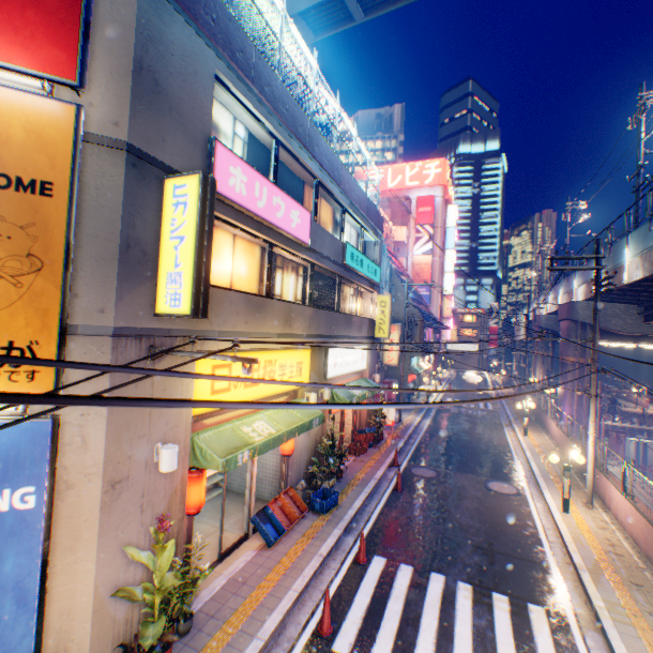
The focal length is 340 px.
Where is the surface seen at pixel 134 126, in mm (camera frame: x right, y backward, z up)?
(-3161, -5660, 3290)

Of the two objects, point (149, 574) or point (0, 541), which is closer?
point (0, 541)

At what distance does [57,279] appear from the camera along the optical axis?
5.08 meters

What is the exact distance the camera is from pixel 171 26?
20.4ft

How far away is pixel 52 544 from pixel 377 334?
16.3 meters

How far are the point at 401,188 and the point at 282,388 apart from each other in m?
50.2

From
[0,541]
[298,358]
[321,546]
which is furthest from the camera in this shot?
[298,358]

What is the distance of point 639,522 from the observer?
10.1 metres

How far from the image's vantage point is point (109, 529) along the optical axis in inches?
222

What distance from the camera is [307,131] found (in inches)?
436

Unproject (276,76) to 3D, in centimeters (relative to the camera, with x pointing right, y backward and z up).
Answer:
(-135, -931, 683)

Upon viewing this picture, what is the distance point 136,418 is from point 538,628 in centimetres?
940

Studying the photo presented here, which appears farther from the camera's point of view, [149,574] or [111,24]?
[149,574]

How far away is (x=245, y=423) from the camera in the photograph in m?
8.80

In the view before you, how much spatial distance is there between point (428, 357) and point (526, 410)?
2108 centimetres

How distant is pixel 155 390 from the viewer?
6.31 m

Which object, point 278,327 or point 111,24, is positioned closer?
point 111,24

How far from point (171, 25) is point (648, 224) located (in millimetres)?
19642

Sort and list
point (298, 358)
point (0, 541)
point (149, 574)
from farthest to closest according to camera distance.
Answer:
1. point (298, 358)
2. point (149, 574)
3. point (0, 541)

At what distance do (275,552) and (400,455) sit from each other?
32.6 feet

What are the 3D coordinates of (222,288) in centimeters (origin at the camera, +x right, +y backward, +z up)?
(-241, -796, 88)

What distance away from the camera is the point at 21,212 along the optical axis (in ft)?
16.1

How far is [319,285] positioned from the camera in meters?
14.1
